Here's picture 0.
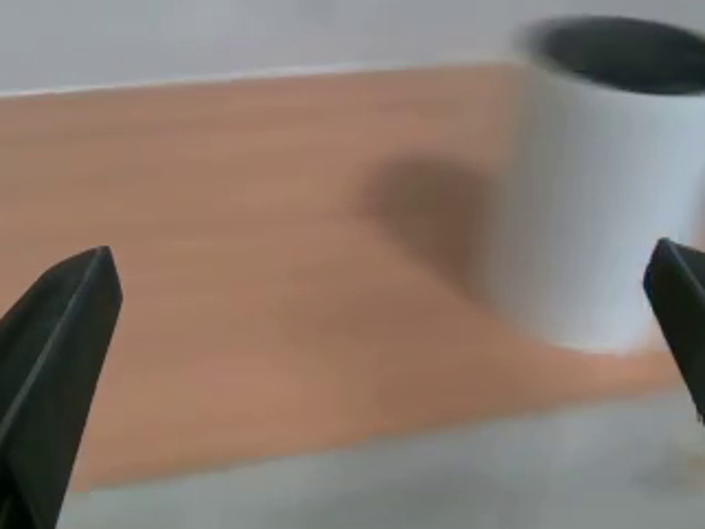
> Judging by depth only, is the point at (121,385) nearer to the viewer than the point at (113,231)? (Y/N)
Y
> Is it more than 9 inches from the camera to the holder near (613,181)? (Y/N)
Y
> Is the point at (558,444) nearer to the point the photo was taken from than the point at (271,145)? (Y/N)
Y
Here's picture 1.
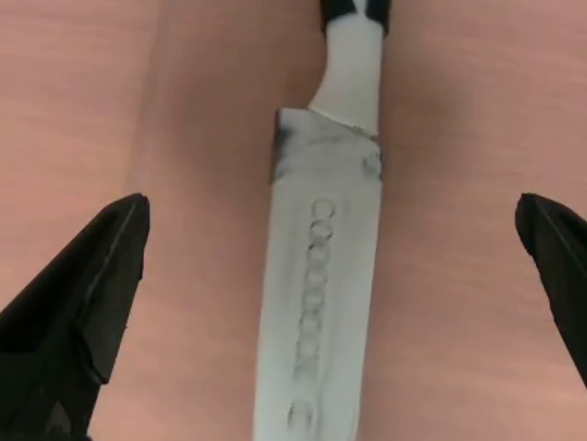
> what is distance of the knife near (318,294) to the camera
about 8.3 inches
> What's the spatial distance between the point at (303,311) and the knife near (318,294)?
about 0.4 inches
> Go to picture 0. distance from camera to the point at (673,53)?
about 20.0 inches
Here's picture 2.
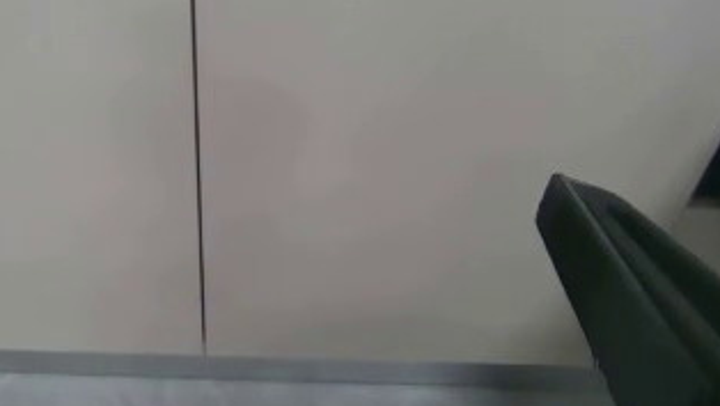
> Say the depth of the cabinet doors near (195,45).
about 21.6 inches
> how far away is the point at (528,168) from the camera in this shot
about 26.2 inches
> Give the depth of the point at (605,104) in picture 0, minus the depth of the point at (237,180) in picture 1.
8.2 inches
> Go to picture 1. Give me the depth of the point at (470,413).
about 8.6 inches
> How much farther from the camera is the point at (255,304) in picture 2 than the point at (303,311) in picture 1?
21.3 inches
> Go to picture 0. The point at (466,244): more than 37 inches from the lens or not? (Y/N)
N
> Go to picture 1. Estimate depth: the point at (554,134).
about 9.4 inches
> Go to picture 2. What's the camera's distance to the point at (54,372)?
about 34.5 inches
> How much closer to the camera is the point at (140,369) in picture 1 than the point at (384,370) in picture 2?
28.2 inches
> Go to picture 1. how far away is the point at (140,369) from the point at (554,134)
about 8.8 inches
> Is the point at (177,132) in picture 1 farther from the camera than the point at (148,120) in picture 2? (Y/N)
N
